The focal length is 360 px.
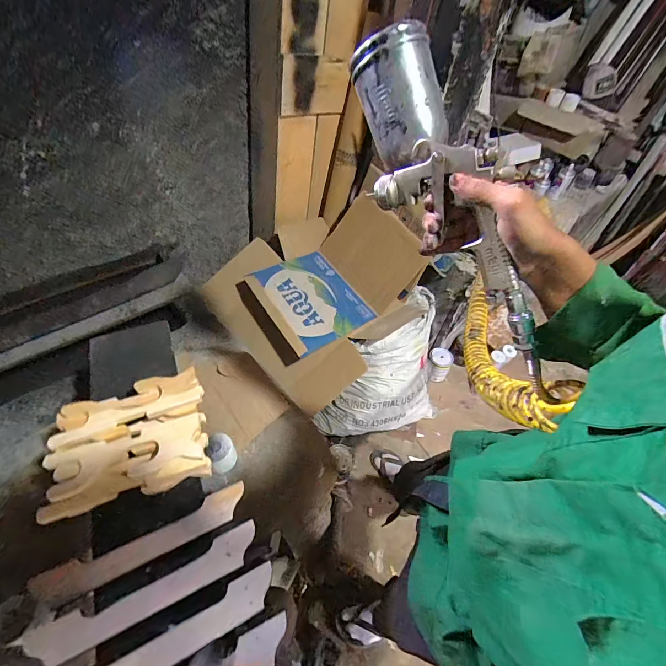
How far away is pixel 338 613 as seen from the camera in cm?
105.2

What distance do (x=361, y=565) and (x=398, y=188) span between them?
1215mm

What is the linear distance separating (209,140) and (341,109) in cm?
44.9

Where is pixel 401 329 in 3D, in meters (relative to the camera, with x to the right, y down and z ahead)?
(0.207, -0.012, 1.087)

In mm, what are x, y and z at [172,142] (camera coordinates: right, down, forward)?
(-504, -599, 1116)

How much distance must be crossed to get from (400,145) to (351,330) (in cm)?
76.4

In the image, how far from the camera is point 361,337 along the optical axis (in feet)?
3.536

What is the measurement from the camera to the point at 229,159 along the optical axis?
125.8cm

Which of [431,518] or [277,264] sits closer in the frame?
[431,518]

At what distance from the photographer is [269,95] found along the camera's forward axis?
1.115m

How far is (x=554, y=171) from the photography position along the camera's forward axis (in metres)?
1.569

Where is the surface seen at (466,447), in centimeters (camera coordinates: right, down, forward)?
(17.9, 15.4, 48.6)

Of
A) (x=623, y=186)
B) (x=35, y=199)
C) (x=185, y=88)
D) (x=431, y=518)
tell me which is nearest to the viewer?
(x=431, y=518)

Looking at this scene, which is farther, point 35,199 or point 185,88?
point 185,88

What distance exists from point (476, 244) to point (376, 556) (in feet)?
3.894

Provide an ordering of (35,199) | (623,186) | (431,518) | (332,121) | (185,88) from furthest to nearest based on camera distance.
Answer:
(623,186) → (332,121) → (185,88) → (35,199) → (431,518)

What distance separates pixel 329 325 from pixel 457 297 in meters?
0.597

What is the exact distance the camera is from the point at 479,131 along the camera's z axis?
3.870 feet

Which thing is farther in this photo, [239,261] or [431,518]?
[239,261]

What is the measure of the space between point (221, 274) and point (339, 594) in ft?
3.515

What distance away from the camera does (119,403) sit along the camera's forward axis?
59.3 cm

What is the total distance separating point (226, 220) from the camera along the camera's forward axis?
1.404 metres

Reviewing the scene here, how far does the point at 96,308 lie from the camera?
1.073 meters
